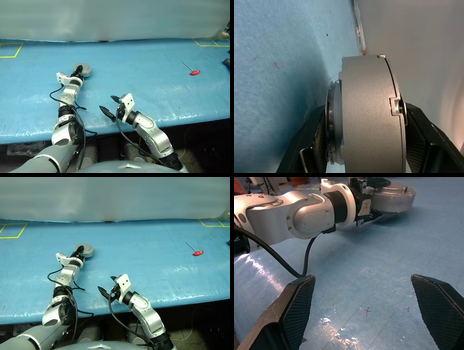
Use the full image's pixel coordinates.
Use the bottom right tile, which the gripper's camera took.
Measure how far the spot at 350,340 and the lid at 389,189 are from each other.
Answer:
24 cm
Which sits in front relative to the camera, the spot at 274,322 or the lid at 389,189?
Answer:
the spot at 274,322
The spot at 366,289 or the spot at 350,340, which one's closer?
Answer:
the spot at 350,340
